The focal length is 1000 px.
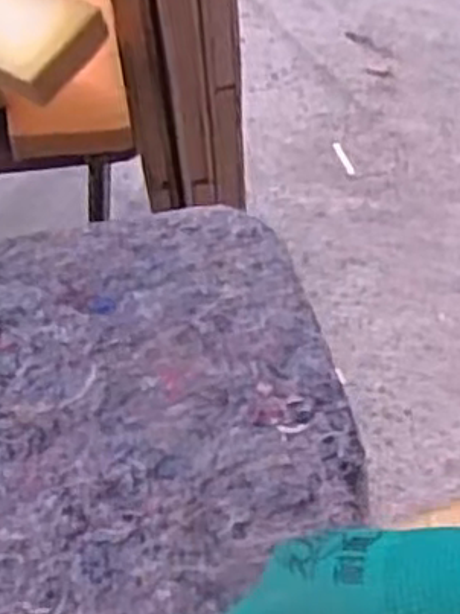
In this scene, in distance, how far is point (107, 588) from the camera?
1.561 feet

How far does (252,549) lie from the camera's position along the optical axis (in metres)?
0.497

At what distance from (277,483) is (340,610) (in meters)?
0.200

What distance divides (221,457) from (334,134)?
3.536 ft

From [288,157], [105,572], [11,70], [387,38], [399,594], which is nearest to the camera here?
[399,594]

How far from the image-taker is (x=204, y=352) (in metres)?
0.554

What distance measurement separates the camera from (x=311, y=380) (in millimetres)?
555

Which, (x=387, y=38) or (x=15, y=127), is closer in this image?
(x=15, y=127)

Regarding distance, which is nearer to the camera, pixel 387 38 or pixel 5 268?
pixel 5 268

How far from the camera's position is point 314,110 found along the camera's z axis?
1553 millimetres

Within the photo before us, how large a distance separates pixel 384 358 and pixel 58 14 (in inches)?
28.02

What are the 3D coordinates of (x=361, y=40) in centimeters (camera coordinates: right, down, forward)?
(20.5, -42.0, 164.6)

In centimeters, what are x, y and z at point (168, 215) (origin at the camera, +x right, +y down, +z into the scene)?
(-3.7, -5.4, 59.9)

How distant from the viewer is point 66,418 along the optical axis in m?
0.523

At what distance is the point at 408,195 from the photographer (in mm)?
1482

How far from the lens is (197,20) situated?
873 millimetres

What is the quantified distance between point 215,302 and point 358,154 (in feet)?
3.264

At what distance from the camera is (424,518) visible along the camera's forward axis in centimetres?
119.7

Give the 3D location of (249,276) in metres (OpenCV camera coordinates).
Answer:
(0.010, -0.017, 0.588)

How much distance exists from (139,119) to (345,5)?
31.53 inches

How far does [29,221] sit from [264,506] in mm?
926

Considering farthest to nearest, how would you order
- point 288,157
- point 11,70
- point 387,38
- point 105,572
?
point 387,38 → point 288,157 → point 11,70 → point 105,572

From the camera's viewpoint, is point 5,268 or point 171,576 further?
point 5,268
